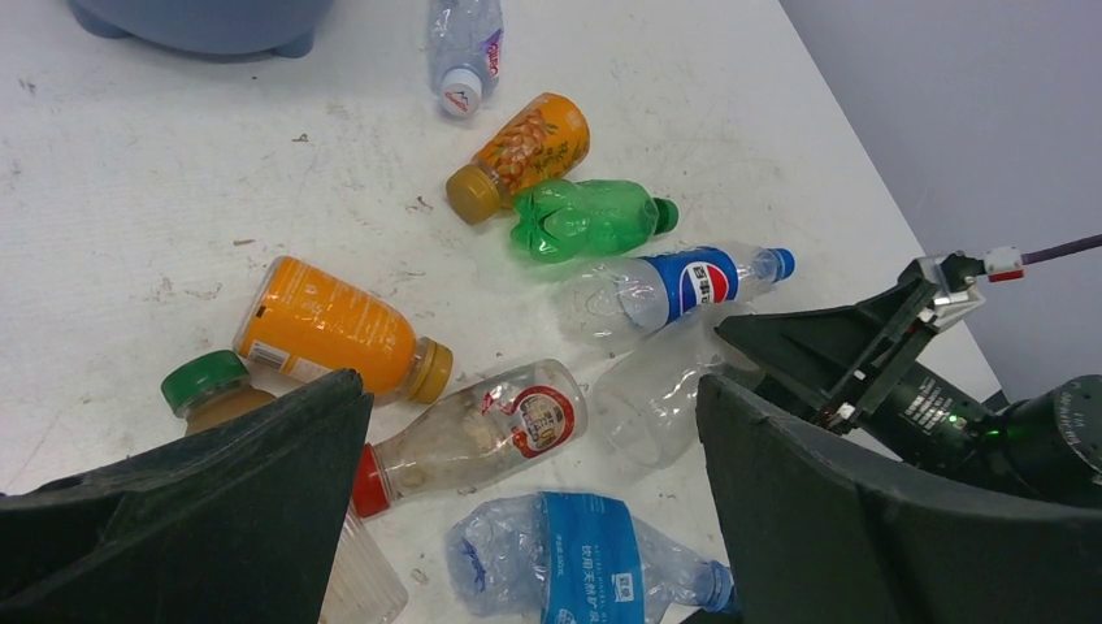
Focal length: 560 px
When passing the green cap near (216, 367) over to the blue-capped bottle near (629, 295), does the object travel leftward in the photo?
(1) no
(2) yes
1
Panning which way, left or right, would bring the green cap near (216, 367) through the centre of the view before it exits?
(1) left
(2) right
1
